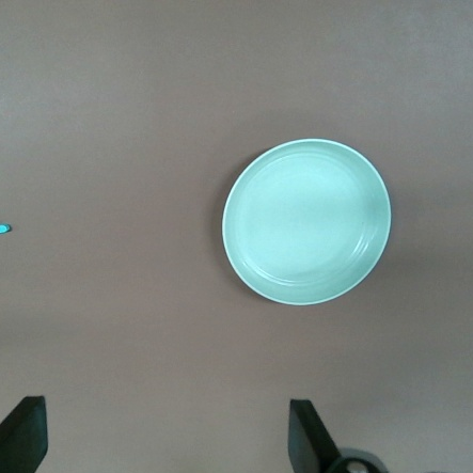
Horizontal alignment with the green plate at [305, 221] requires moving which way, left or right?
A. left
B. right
B.
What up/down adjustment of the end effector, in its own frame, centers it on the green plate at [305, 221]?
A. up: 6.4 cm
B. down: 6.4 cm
A.
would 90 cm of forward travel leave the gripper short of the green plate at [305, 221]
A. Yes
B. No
B.
